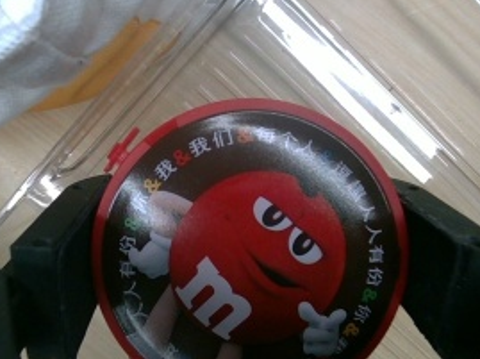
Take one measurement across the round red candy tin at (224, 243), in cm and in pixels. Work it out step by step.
Physical span ≈ 5.7 cm
Edge pixels: (93, 243), (405, 243)
Apparent span = 405 − 93 = 312 px
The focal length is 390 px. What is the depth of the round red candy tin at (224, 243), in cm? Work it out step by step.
Distance = focal length × physical span / apparent span = 390 × 5.7 / 312 = 7.1 cm
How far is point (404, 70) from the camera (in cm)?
18.4
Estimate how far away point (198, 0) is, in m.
0.170
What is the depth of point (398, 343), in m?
0.197
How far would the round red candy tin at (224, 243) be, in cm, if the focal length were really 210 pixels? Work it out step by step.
Distance = focal length × physical span / apparent span = 210 × 5.7 / 312 = 3.8 cm
